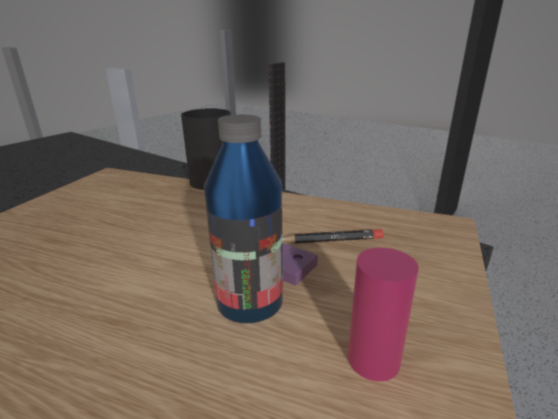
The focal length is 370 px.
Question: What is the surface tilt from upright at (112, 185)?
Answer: 90 deg

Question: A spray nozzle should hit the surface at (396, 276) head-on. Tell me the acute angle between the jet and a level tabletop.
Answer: 90 deg

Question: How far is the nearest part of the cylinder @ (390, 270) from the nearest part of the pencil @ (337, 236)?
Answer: 14cm

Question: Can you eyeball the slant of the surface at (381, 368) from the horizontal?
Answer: 90 deg

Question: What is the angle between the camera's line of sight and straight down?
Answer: 64 deg

